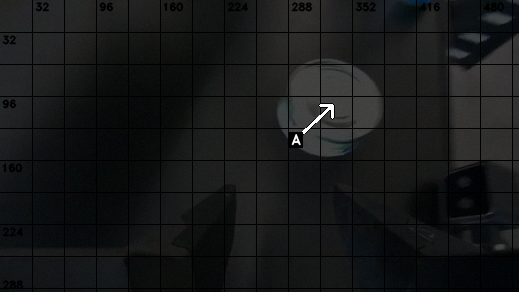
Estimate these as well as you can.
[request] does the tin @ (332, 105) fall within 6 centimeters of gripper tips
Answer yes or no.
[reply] No
